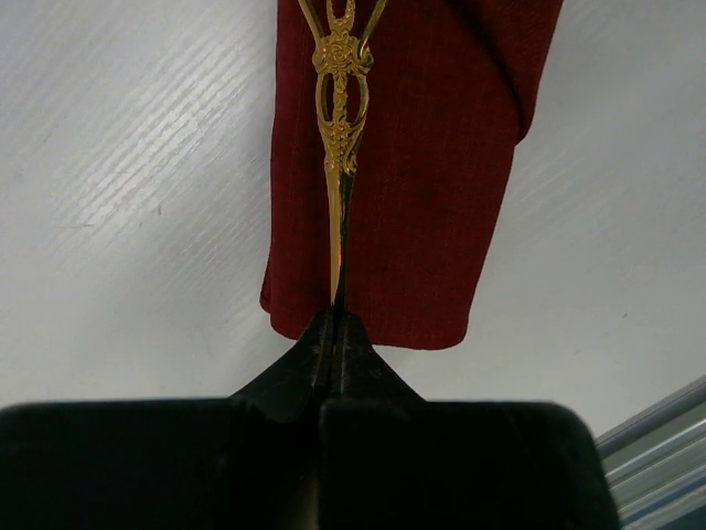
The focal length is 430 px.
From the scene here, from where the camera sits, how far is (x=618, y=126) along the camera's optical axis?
6.73 inches

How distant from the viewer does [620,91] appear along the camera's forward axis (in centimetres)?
16.4

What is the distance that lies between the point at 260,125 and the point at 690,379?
0.897 ft

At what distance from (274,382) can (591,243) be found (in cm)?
17.1

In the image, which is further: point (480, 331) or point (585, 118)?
point (480, 331)

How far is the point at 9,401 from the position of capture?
8.05 inches

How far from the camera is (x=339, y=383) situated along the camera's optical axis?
3.28 inches

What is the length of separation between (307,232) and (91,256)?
0.10 meters

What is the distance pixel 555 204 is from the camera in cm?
18.5

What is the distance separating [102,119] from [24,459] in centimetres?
15.1

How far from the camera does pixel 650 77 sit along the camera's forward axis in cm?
16.3

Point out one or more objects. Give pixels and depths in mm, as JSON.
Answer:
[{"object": "spoon", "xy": [338, 144], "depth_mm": 122}, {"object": "case", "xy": [430, 221], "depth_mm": 154}]

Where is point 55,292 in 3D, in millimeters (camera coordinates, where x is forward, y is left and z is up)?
(180, 126, -9)

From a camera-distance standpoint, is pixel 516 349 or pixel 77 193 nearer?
pixel 77 193

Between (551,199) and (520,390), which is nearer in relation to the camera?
(551,199)

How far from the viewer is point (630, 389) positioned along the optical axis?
0.25 meters

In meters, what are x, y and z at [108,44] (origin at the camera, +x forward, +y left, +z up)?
(0.139, 0.081, 0.074)

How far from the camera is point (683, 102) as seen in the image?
169mm
